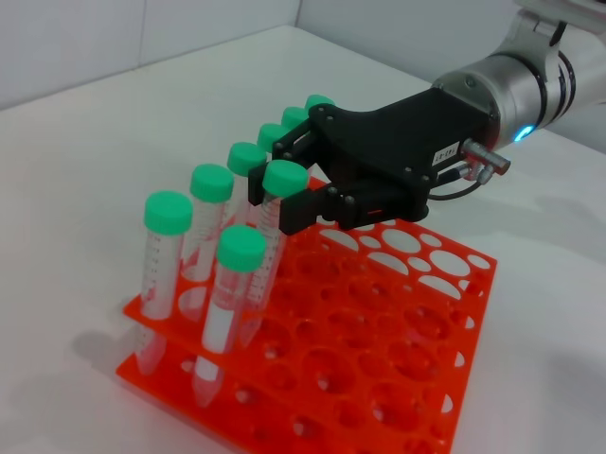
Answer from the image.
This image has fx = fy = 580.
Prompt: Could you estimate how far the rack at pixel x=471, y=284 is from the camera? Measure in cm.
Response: 39.2 cm.

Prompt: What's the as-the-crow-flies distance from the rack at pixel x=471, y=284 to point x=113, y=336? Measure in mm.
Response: 232 mm.

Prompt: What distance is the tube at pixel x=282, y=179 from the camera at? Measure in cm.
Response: 27.5 cm.

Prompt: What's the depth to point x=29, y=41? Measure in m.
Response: 0.499 m.

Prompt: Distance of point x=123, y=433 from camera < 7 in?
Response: Nope.

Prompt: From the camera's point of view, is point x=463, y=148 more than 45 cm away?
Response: Nope.

